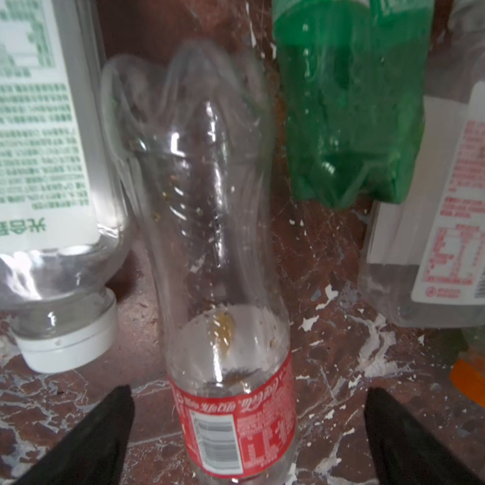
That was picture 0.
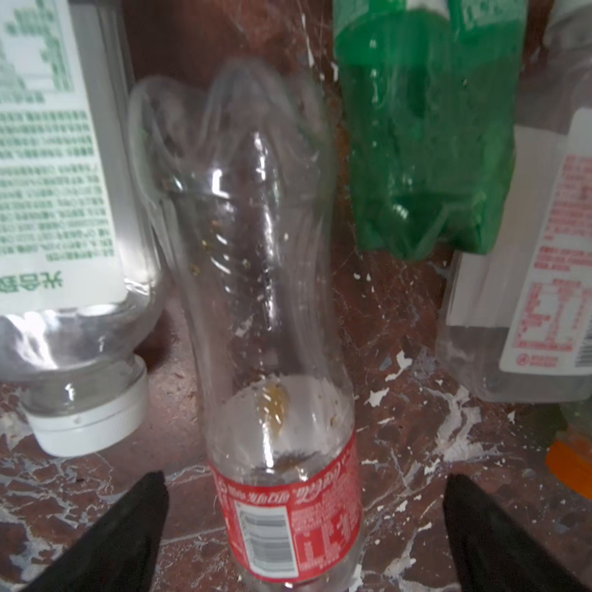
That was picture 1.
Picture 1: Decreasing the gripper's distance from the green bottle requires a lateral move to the right.
